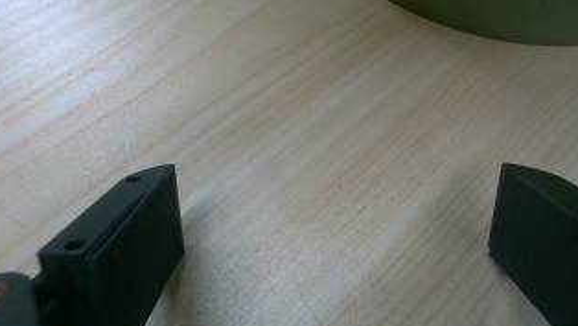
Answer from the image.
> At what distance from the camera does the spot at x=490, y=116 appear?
I'd estimate 12.1 cm.
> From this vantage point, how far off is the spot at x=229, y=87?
I'd say 12.8 cm.
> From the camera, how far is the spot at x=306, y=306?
Approximately 9.6 cm.
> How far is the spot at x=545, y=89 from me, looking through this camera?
I'd say 12.6 cm.
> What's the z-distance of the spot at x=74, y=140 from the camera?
Roughly 11.9 cm from the viewpoint.
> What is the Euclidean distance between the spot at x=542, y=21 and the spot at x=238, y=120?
Close to 10.3 cm.
